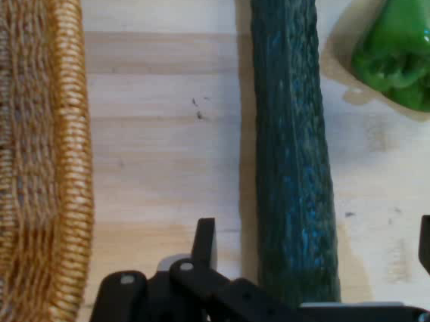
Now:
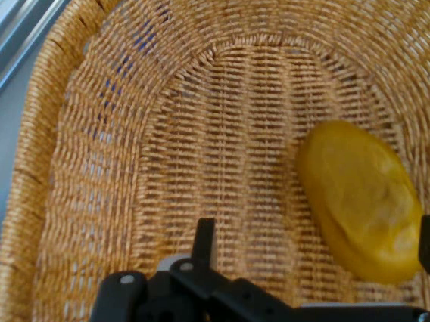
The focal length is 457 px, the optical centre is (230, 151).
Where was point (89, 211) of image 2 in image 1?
out of view
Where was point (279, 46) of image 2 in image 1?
out of view
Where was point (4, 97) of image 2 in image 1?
out of view
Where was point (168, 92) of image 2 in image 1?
out of view
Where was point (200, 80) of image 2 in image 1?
out of view
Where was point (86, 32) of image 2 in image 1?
out of view
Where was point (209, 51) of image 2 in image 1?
out of view
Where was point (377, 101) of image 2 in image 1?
out of view
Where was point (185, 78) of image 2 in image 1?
out of view
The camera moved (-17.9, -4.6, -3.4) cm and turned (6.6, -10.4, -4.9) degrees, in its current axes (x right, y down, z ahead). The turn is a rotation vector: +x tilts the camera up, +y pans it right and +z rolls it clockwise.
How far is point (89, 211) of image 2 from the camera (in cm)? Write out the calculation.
In image 1: out of view, so can't triangulate
Depth ≈ 27.1 cm
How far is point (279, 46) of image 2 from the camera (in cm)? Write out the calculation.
In image 1: out of view, so can't triangulate
Depth ≈ 32.0 cm
